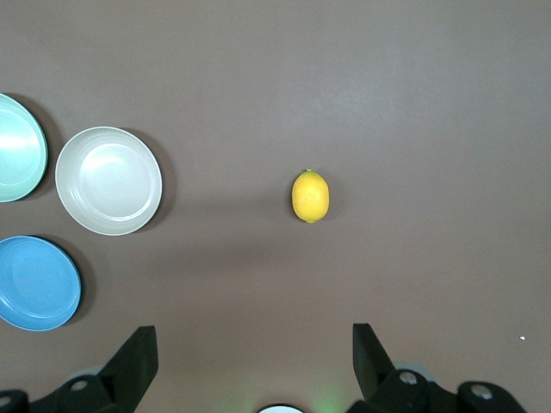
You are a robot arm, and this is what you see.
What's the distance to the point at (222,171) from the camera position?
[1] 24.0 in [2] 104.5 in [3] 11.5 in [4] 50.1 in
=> 1
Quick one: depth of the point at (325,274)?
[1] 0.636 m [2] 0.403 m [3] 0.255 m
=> 1
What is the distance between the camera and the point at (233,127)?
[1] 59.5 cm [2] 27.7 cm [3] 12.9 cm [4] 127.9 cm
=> 1
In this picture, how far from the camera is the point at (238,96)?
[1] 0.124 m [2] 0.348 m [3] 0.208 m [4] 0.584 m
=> 4
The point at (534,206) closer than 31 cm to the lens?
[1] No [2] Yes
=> 1
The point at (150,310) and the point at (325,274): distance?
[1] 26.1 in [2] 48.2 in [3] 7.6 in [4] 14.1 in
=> 4
